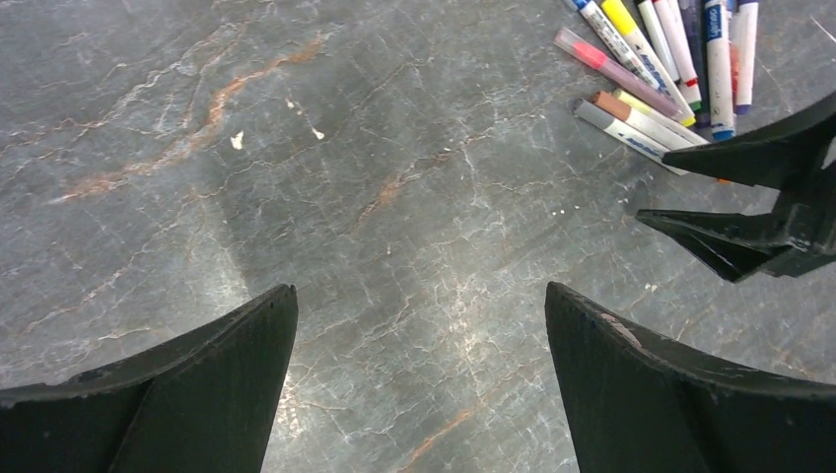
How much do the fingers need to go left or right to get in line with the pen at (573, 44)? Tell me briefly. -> Should be 111 millimeters right.
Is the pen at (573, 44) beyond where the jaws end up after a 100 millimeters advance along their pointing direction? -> Yep
